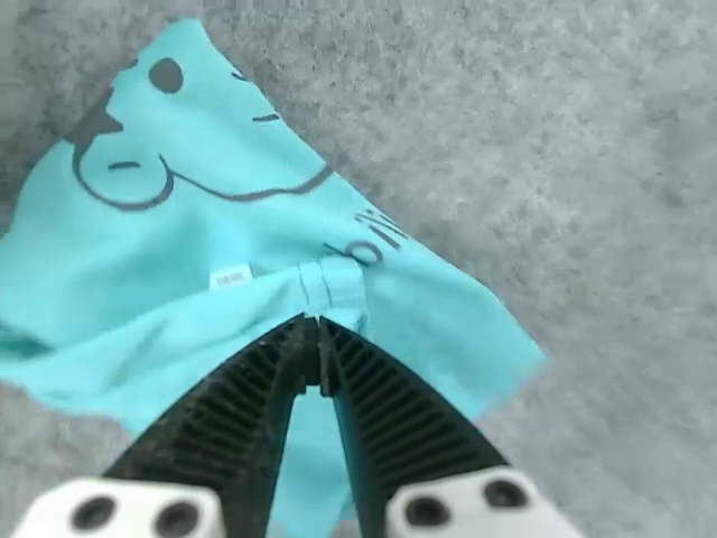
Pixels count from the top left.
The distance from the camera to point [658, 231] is two hundred three millimetres.
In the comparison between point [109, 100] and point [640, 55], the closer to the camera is point [109, 100].
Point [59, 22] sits one hundred fifty-nine millimetres from the camera.
